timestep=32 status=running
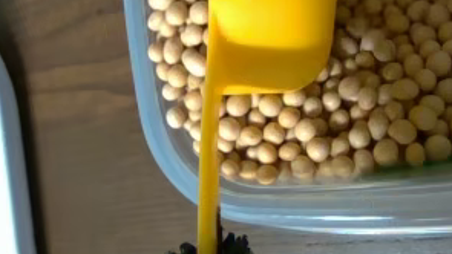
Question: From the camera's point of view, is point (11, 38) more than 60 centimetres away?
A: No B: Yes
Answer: A

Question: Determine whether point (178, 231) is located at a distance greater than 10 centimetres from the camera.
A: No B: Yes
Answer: B

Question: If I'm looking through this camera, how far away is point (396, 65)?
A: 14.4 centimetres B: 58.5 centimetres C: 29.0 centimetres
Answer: A

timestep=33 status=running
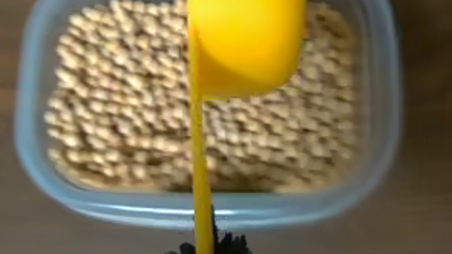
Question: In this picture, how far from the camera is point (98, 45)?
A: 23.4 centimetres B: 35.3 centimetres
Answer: A

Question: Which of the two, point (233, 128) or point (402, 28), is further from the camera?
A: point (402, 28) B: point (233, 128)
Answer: A

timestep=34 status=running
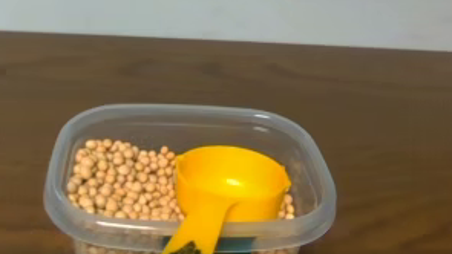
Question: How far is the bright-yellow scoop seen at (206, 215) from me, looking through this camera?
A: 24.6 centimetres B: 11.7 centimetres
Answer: A

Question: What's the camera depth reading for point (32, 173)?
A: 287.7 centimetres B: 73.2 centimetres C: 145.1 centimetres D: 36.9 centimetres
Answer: D

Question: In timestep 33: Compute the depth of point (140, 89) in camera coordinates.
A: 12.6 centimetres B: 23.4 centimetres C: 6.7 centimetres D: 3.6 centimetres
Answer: B

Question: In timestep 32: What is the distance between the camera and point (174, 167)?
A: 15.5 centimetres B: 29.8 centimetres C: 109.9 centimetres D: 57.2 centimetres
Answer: A

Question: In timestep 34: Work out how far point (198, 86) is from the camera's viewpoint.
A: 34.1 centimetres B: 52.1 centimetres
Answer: B

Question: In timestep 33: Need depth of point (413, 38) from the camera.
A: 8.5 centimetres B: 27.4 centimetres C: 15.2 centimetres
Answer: B

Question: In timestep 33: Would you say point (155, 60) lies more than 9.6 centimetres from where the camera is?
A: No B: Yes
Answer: B

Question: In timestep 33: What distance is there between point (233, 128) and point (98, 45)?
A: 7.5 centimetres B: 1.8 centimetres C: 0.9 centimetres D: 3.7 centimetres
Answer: A

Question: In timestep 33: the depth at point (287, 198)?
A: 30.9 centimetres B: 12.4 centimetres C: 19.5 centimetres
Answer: C

